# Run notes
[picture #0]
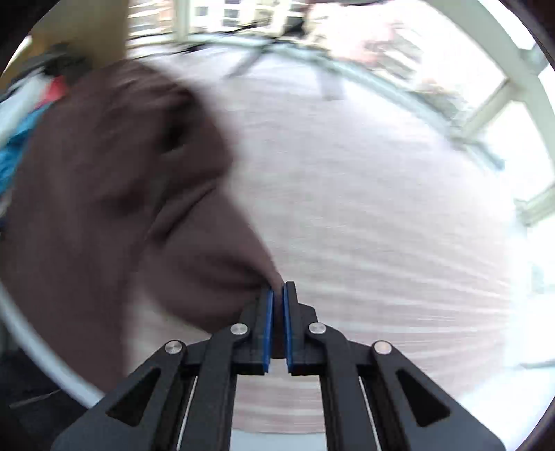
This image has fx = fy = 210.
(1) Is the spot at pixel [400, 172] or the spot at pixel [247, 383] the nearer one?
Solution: The closer one is the spot at pixel [247, 383].
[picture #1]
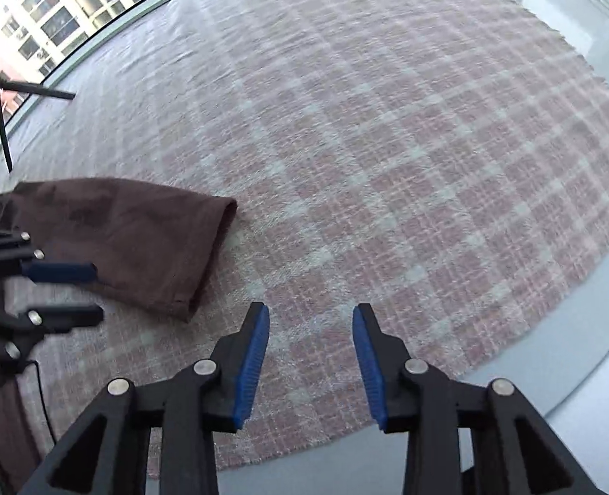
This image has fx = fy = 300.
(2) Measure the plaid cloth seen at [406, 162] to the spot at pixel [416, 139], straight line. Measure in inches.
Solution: Close to 1.0 inches.
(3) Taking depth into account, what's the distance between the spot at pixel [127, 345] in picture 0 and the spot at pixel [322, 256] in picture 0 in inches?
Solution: Around 9.3 inches, point to point.
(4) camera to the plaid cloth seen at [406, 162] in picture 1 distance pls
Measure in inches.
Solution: About 8.3 inches from the camera.
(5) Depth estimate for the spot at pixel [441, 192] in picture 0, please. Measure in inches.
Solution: Somewhere near 12.8 inches.
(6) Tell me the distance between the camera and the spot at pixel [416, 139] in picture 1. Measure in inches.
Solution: About 8.4 inches.
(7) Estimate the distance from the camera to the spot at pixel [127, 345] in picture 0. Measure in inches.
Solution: 6.2 inches.
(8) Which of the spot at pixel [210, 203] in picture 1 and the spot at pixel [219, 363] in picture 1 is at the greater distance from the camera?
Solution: That's the spot at pixel [210, 203] in picture 1.
